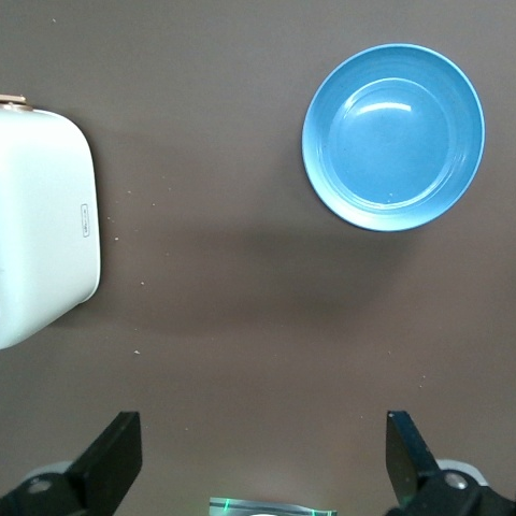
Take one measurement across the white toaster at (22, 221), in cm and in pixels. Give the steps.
Real span ≈ 25.6 cm
Edges: (22, 97), (22, 340)
Span in pixels = 340 - 97 = 243 px
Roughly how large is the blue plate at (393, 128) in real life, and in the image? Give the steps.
Real span ≈ 19.8 cm
Edges: (326, 204), (460, 70)
Span in pixels = sqrt((460 - 326)^2 + (204 - 70)^2) = 190 px
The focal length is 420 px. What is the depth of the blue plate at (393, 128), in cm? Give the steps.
Distance from the camera = focal length * real span / span in pixels = 420 * 19.8 / 190 = 43.8 cm
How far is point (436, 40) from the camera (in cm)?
44.8
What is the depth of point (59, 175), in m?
0.419
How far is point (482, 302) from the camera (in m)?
0.532
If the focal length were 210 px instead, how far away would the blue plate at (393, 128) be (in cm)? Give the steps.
Distance from the camera = focal length * real span / span in pixels = 210 * 19.8 / 190 = 21.9 cm
